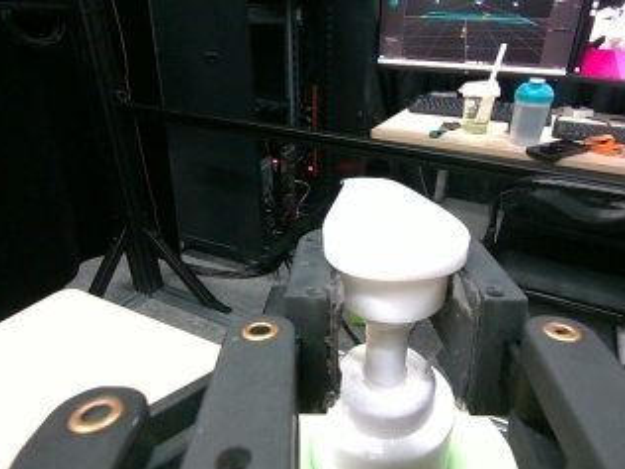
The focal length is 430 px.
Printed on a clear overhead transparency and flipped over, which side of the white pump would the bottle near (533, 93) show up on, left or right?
left
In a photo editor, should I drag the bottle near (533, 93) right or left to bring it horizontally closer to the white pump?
left
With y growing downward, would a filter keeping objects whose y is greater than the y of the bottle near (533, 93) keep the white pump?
yes
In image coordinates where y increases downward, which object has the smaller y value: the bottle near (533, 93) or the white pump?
the bottle
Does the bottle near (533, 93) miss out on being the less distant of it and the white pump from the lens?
yes
